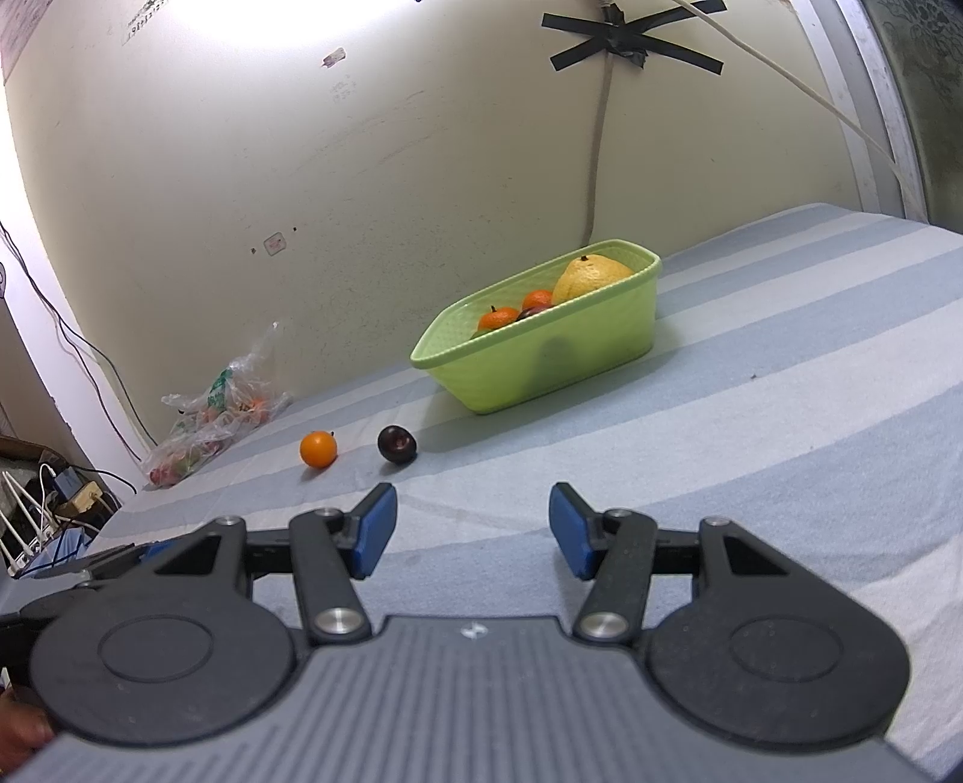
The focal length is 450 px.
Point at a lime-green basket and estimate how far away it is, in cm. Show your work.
Position in the image: (578, 356)
Endpoints: (428, 374), (657, 284)
Apparent span = sqrt((657 - 428)^2 + (374 - 284)^2) = 246 px
Actual span ≈ 14.8 cm
Depth = focal length * actual span / apparent span = 450 * 14.8 / 246 = 27.1 cm
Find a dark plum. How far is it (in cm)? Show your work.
Position in the image: (396, 444)
Endpoints: (382, 430), (413, 461)
Apparent span = sqrt((413 - 382)^2 + (461 - 430)^2) = 44 px
Actual span ≈ 2.8 cm
Depth = focal length * actual span / apparent span = 450 * 2.8 / 44 = 28.6 cm
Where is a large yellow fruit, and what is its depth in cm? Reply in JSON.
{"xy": [588, 274], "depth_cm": 26.4}
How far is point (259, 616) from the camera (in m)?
0.053
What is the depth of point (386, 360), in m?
0.585
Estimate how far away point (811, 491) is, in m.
0.119
